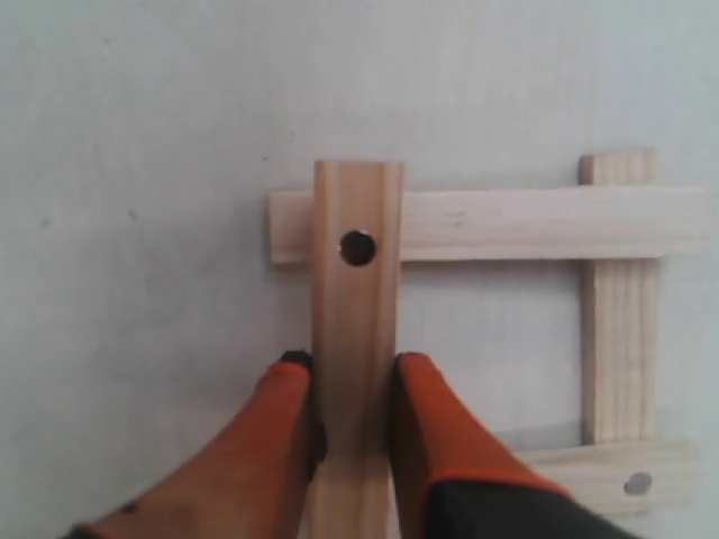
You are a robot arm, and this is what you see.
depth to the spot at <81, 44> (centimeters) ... 12.1
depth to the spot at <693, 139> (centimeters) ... 15.4
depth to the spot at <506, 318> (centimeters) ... 15.4
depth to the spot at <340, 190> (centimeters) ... 10.3
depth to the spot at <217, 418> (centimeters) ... 14.5
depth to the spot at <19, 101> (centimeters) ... 12.1
